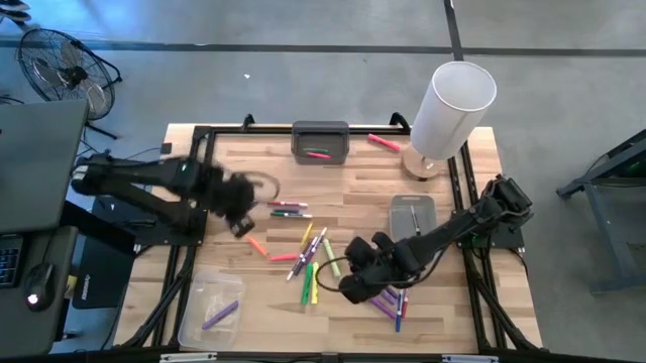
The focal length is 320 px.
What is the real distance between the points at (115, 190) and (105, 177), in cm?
10.2
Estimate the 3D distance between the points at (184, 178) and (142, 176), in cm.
8.8
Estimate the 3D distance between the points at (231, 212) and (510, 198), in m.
0.62
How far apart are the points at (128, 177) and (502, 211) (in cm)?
73.3
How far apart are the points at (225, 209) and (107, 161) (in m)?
0.25
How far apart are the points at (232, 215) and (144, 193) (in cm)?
24.6
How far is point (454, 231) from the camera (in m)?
0.64
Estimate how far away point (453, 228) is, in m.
0.64
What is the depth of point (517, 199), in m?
0.66
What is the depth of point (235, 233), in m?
0.75
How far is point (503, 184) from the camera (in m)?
0.68
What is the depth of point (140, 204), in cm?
80.6
